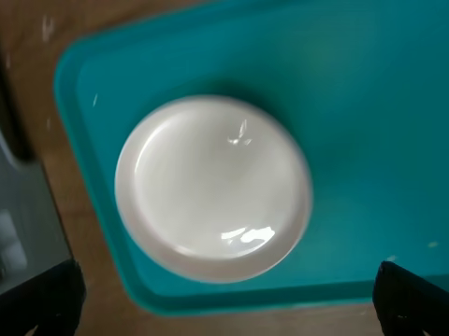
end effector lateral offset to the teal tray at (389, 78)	135 millimeters right
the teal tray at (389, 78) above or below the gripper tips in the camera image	above
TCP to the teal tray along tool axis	190 millimeters
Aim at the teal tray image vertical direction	up
